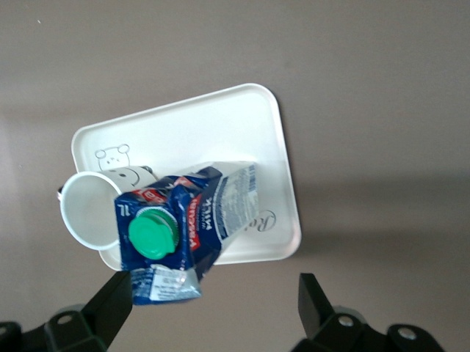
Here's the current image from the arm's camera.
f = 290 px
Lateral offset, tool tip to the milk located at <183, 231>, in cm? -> Left by 2.4 centimetres
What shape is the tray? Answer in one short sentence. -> The tray is a rectangle with rounded corners.
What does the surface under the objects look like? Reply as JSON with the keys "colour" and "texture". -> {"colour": "greyish beige", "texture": "smooth"}
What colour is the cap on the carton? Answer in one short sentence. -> The cap is green.
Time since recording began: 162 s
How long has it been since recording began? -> 162 seconds
